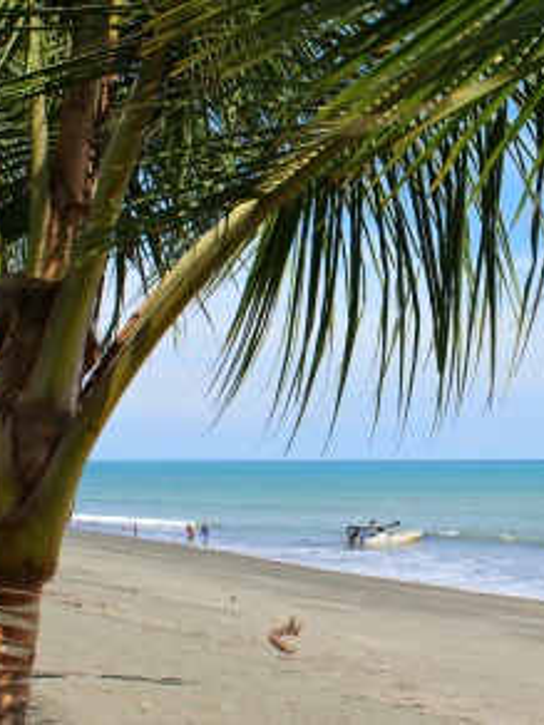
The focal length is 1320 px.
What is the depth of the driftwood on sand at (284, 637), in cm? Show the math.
Edge pixels: (291, 616), (291, 654)
True span ≈ 31.4 cm
Apparent span = 654 - 616 = 38 px
Distance = focal length * true span / apparent span = 1320 * 31.4 / 38 = 1090.7 cm
